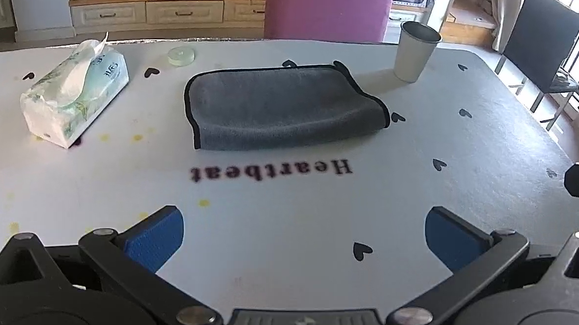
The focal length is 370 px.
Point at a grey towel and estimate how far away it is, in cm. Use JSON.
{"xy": [235, 110], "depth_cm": 54.4}
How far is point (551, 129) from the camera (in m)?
2.032
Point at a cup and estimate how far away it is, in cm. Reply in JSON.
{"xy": [418, 41], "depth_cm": 63.9}
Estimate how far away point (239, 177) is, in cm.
46.6
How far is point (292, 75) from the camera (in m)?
0.642
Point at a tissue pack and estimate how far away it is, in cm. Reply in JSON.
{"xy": [63, 103], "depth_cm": 41.9}
